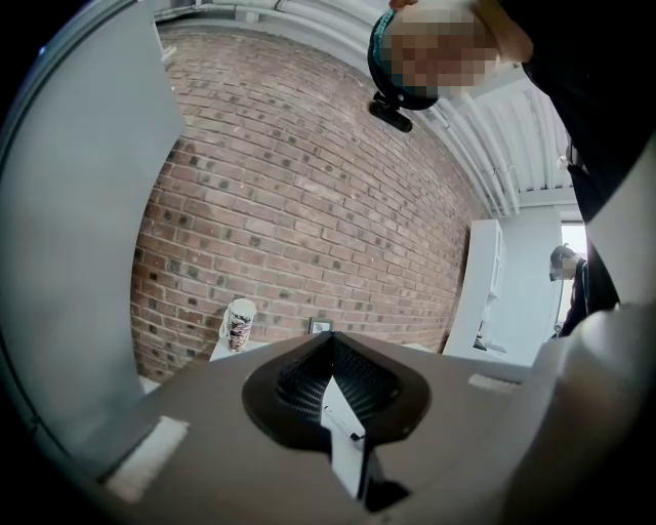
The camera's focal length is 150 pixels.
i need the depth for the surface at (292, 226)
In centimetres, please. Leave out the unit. 58.3
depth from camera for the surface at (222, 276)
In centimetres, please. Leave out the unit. 49.5
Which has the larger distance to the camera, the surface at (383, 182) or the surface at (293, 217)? surface at (383, 182)
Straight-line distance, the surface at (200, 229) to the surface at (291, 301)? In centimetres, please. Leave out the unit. 44.0
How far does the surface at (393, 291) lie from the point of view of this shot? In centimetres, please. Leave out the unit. 82.4
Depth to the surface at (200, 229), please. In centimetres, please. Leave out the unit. 45.0
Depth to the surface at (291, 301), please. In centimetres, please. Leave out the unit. 60.5
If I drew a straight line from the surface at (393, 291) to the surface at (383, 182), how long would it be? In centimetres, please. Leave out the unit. 60.0
